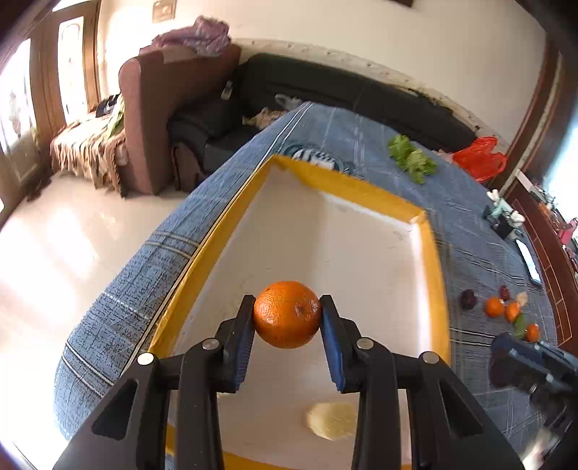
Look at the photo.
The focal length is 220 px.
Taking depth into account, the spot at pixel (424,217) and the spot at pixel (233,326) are 11.0 inches apart.
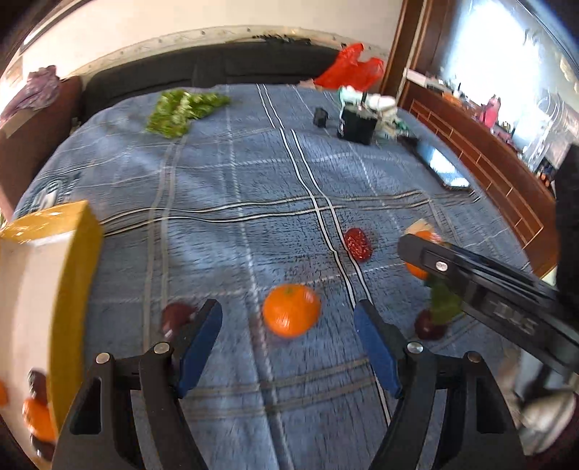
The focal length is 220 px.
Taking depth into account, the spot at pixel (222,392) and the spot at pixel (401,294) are 6.1 inches apart.
